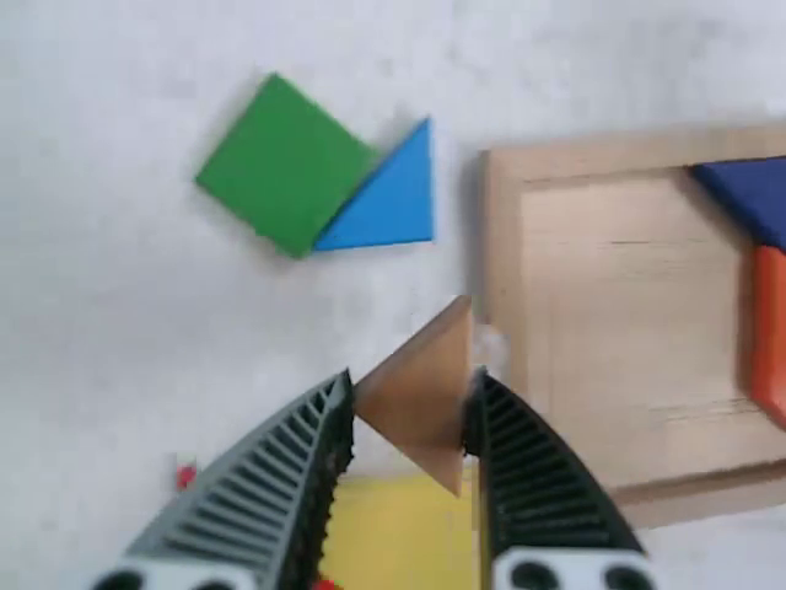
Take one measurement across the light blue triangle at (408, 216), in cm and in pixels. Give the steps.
True size ≈ 2.4 cm
Endpoints: (368, 180), (431, 237)
Apparent size = sqrt((431 - 368)^2 + (237 - 180)^2) = 85 px
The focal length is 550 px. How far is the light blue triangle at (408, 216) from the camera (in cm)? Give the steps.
Distance from the camera = focal length * true size / apparent size = 550 * 2.4 / 85 = 15.5 cm
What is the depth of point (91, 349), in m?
0.16
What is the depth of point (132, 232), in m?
0.16
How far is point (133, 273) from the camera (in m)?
0.16
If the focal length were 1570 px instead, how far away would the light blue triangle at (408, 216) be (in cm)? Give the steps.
Distance from the camera = focal length * true size / apparent size = 1570 * 2.4 / 85 = 44.3 cm
